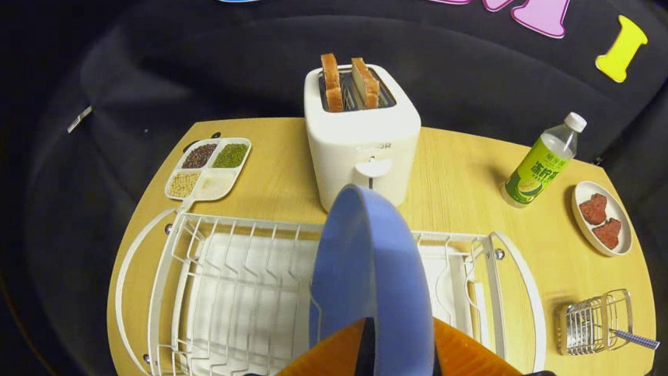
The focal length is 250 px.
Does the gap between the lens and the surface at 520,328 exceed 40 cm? no
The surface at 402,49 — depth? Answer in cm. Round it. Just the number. 43
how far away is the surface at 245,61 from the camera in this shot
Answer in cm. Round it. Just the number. 48
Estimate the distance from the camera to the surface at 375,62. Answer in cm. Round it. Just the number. 46
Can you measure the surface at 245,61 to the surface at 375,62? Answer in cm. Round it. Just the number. 29
